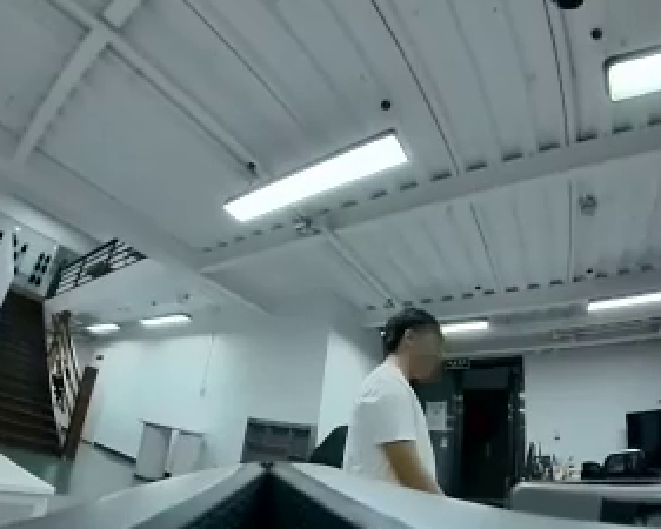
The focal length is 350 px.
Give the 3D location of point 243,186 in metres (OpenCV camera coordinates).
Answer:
(-0.698, -0.646, 2.828)

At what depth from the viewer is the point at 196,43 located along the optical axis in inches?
67.81

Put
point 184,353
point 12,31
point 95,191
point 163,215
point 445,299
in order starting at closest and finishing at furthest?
1. point 12,31
2. point 95,191
3. point 163,215
4. point 445,299
5. point 184,353

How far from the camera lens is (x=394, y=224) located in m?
3.133

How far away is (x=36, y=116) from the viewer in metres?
1.859

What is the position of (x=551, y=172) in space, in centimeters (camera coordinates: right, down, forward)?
(143.4, -59.8, 216.9)

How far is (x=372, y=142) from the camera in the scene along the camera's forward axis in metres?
1.763

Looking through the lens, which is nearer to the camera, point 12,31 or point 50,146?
point 12,31

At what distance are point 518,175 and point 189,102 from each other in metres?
2.172

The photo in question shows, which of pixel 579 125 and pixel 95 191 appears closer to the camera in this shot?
pixel 579 125

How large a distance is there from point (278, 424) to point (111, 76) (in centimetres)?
356.5

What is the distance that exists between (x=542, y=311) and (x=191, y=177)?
444.7cm

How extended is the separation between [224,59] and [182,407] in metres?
4.453

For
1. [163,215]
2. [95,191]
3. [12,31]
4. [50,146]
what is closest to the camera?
[12,31]

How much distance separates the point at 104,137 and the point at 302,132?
1520 millimetres

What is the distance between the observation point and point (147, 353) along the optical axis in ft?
17.318

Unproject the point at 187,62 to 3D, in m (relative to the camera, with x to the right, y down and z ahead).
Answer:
(-0.789, -1.198, 1.822)

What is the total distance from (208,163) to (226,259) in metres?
1.178

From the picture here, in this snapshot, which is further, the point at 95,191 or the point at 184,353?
the point at 184,353

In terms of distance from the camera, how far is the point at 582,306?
4.216 m

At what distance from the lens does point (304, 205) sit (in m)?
2.969

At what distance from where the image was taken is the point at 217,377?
448.9 cm

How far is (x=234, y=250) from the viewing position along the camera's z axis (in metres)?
3.492
